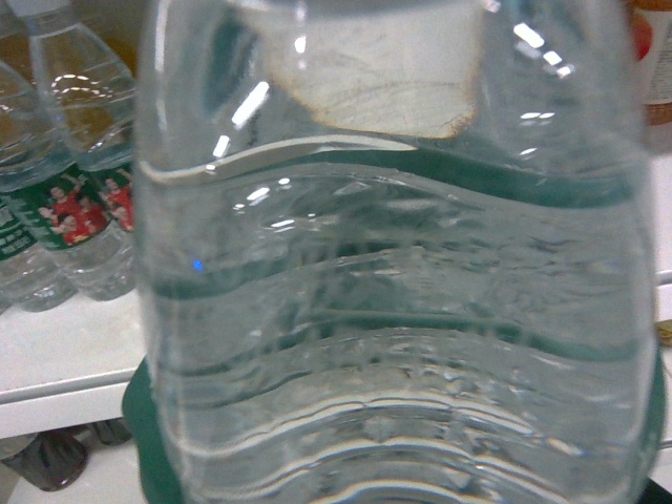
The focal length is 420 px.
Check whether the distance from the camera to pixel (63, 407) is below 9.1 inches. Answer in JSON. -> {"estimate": false}
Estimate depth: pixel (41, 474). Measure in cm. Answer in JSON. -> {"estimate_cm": 53.4}
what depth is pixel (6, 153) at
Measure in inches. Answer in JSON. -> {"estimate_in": 10.9}
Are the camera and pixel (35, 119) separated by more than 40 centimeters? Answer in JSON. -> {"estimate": false}
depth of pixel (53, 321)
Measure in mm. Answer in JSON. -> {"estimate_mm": 358}
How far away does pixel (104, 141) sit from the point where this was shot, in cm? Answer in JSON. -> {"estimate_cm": 27.8}
